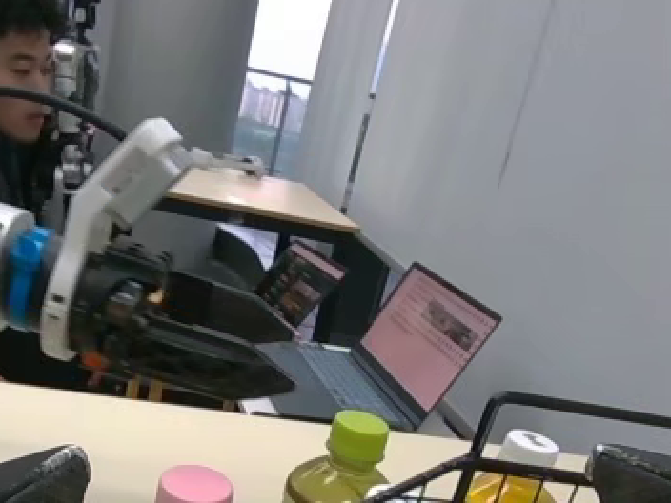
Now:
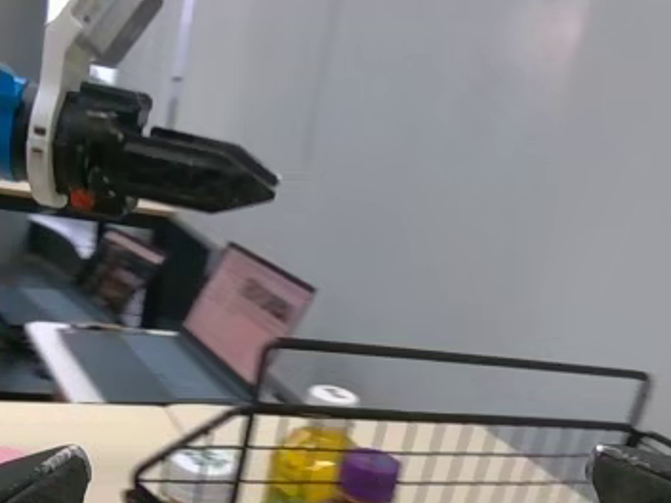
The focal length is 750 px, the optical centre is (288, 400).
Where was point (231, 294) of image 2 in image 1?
[411, 315]
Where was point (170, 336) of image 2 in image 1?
[344, 352]
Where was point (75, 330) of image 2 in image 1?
hidden
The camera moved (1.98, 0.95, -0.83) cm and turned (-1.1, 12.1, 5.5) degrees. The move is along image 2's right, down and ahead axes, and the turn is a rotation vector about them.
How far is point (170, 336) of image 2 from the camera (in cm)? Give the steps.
Same point in image 1: (344, 352)
Lens distortion: small
Corrected for the turn = (344, 352) rotated by (1.1, -12.1, -5.5) degrees = (179, 340)
Disparity in x = 179 - 170 = 9 px, too small to triangulate
Depth ≈ 139.2 cm
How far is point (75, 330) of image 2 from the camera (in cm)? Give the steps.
Same point in image 1: hidden, so can't triangulate
Depth ≈ 134.4 cm
